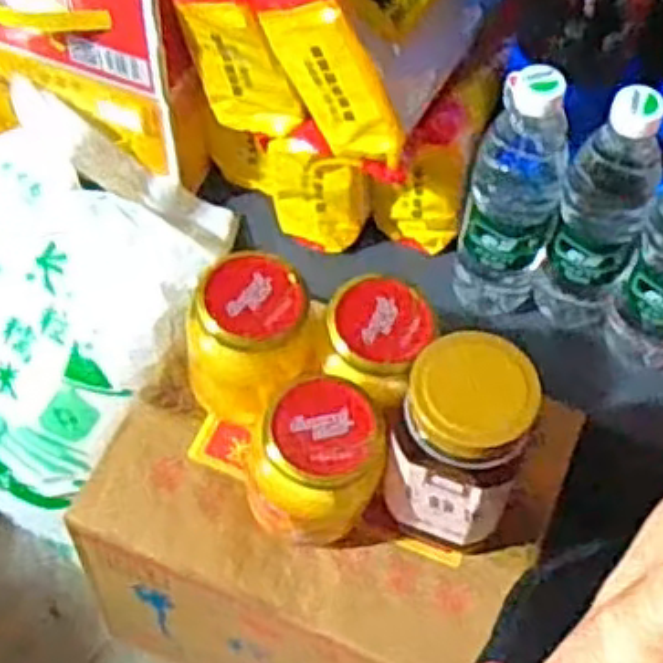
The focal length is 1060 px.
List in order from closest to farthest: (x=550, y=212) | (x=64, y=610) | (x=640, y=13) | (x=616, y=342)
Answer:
(x=640, y=13) < (x=550, y=212) < (x=616, y=342) < (x=64, y=610)

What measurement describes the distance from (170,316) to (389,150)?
0.696 ft

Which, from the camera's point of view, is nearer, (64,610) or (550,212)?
(550,212)

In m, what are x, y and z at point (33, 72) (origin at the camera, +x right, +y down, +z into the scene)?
(-0.234, -0.204, 0.836)

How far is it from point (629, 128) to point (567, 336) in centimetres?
22.7

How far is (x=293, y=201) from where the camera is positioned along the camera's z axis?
2.817 ft

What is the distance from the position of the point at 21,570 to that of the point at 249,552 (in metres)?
0.337

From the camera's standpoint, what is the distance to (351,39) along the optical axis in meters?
0.688

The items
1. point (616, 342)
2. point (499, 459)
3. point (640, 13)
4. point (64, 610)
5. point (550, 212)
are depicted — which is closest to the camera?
point (499, 459)

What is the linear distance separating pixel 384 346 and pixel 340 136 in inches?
6.79

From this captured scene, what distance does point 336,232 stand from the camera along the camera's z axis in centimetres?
87.0

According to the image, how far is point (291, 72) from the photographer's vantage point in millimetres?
737

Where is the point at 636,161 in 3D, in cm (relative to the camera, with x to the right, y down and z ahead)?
(20.7, -11.5, 70.9)

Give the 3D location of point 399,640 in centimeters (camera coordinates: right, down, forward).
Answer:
(4.4, 19.9, 69.7)

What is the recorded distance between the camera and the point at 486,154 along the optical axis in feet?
2.423

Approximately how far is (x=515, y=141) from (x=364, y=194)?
152 millimetres

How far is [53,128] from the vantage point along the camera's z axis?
0.851 meters

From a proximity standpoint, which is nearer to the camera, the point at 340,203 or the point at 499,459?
the point at 499,459

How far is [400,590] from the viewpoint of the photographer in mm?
706

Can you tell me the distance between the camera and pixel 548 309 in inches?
33.45

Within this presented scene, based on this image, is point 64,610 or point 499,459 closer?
point 499,459

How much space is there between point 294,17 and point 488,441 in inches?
11.95

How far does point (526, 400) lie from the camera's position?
1.984 ft
